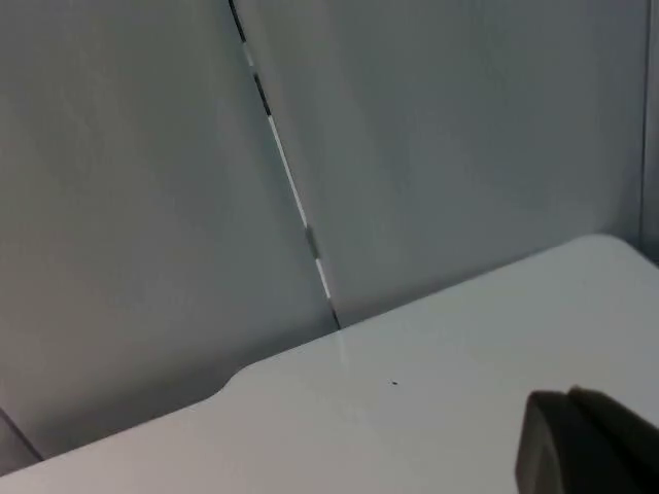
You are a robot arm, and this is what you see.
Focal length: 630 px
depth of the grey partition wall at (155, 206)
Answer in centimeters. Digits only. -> 63.0
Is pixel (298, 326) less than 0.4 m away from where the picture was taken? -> No.
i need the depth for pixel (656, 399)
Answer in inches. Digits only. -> 22.9
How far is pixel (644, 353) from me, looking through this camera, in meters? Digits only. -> 0.626
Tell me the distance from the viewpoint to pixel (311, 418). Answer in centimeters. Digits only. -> 67.2
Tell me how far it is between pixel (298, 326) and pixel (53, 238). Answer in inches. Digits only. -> 11.6
